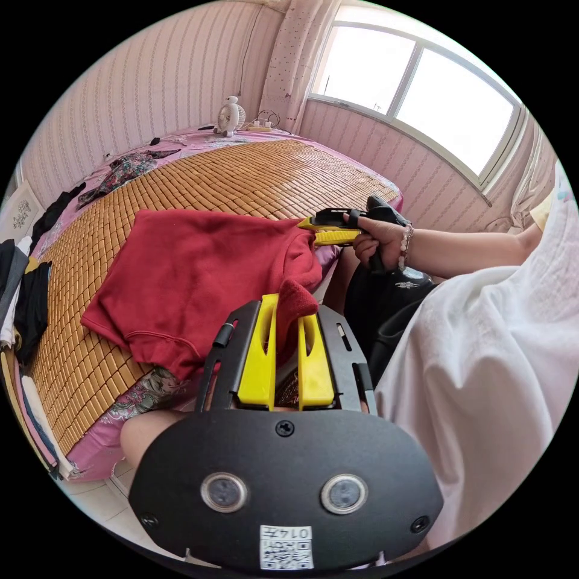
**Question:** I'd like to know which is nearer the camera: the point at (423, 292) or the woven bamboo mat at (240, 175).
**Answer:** point at (423, 292)

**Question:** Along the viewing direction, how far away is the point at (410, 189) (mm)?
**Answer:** 1109

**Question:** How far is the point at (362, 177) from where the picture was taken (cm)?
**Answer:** 73

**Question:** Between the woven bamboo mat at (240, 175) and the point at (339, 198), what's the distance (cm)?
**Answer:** 37

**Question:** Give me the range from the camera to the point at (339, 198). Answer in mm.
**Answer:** 538

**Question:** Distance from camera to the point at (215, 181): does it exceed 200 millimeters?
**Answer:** Yes

